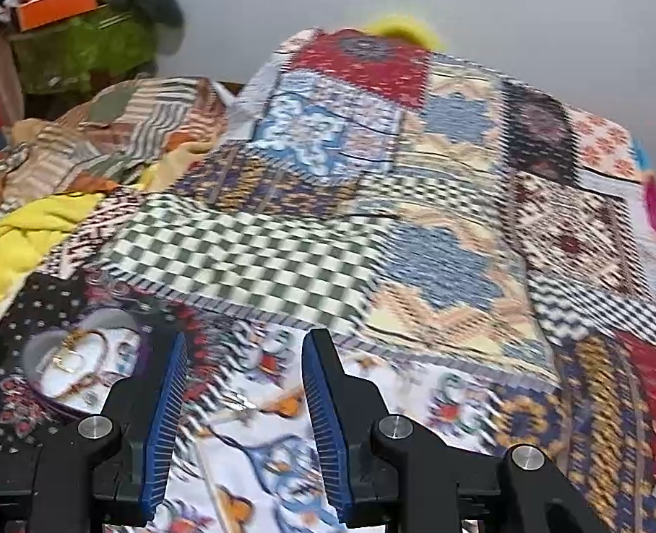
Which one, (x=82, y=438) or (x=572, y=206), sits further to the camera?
(x=572, y=206)

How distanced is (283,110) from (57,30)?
1.152 metres

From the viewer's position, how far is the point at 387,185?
0.575 m

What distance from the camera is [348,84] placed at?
0.697 m

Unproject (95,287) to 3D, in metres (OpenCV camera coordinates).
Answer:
(-0.205, 0.021, 0.359)

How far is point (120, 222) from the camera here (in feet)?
1.484

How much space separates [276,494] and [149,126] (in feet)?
3.038

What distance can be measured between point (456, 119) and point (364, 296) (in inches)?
18.02

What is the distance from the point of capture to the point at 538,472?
0.070 metres

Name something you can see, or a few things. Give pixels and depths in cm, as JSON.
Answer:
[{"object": "tray", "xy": [87, 360], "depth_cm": 29.5}]

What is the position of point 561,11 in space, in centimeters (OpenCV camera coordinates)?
(79.4, -76.8, 111.3)

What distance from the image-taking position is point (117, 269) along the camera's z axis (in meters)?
0.378

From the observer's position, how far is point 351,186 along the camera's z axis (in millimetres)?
594

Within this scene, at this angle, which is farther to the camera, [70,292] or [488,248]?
[488,248]

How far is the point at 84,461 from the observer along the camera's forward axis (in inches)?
2.50

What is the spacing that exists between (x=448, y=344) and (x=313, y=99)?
0.471 meters

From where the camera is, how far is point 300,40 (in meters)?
0.803

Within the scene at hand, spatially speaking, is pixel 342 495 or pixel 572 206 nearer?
pixel 342 495
